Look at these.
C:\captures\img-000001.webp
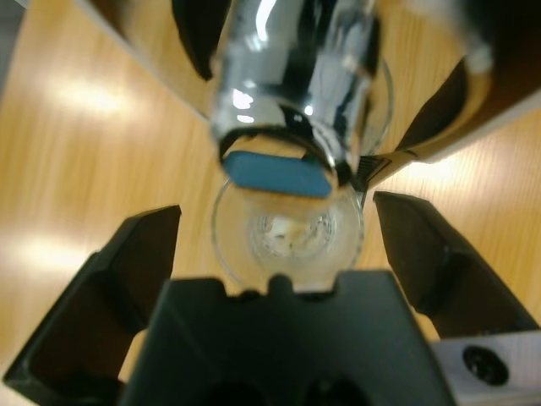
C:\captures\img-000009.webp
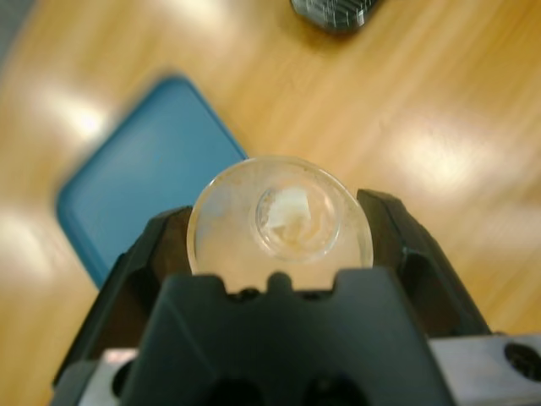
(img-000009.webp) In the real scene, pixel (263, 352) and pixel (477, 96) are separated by 287 mm, point to point.
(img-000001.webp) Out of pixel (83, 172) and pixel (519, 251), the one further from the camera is pixel (83, 172).
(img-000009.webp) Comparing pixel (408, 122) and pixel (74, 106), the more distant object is pixel (74, 106).
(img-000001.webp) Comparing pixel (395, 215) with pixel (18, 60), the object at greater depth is pixel (18, 60).
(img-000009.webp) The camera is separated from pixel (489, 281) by 221 mm.
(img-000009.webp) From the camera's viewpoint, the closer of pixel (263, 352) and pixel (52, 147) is pixel (263, 352).
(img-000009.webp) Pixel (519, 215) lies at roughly 215 mm from the camera.
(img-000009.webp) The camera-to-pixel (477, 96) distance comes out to 221 mm.
